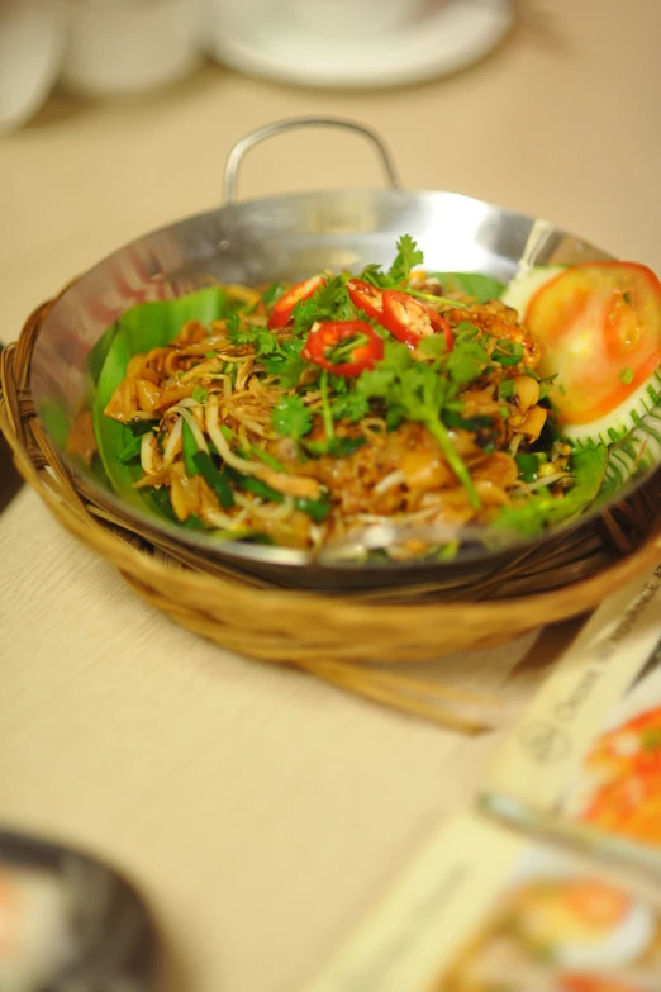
Q1. Between the point at (176, 836) and the stainless steel wok, which is nearer the lens?
A. the point at (176, 836)
B. the stainless steel wok
A1. A.

Q2. How far into the scene is the cilantro sprig at pixel (418, 400), counting from the camera?
A. 0.195 m
B. 0.422 m
A2. B.

Q3. What distance separates the wok handle from the camera?
A. 0.517 m
B. 0.182 m
C. 0.307 m
D. 0.871 m
A3. A.

Q4. camera to the point at (198, 511) distance pls
A. 0.139 m
B. 0.782 m
C. 0.440 m
D. 0.248 m
A4. C.

Q5. The point at (352, 385) — depth?
A. 0.435 m
B. 0.780 m
A5. A.

Q6. Is the point at (453, 171) more distant from the camera than 0.5 m?
A. No
B. Yes
A6. B.

Q7. What is the true 3D distance from the wok handle at pixel (293, 127) to the point at (453, 171)?
A. 0.168 m
B. 0.236 m
C. 0.331 m
D. 0.120 m
A7. A.

